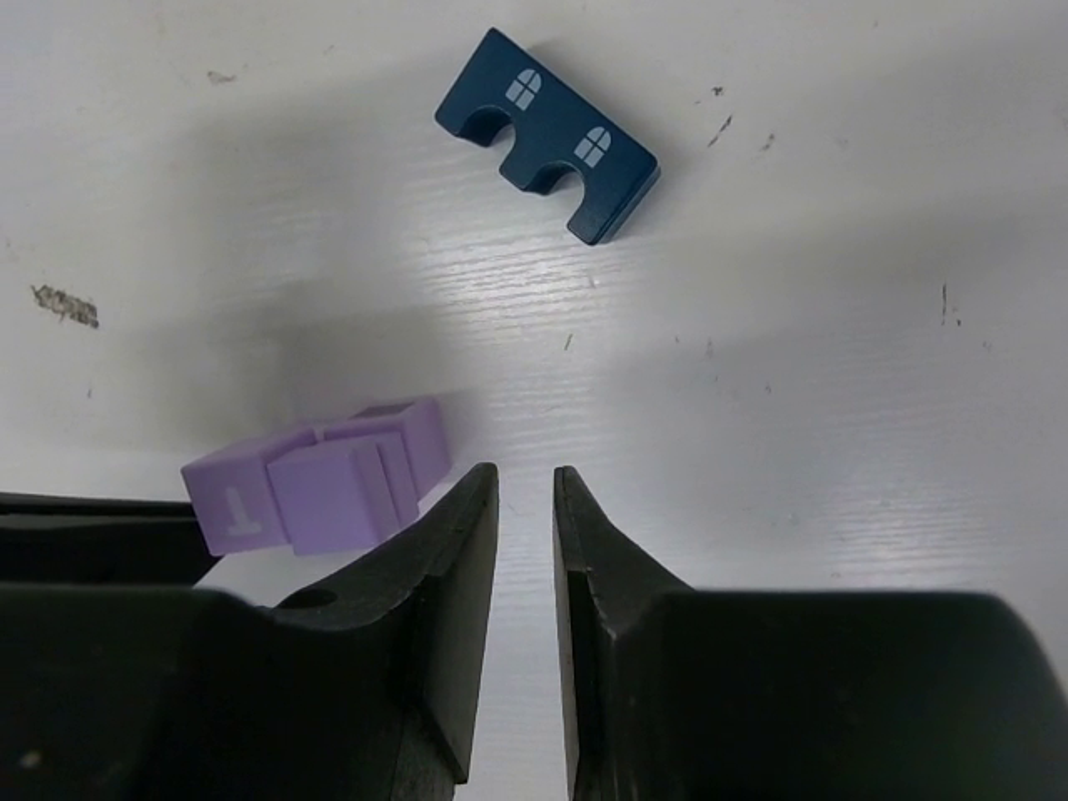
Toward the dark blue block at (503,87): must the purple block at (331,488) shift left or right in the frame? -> right
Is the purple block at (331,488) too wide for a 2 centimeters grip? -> yes
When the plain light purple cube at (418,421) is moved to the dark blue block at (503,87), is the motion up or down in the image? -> up
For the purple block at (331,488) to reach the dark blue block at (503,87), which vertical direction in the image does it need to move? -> up
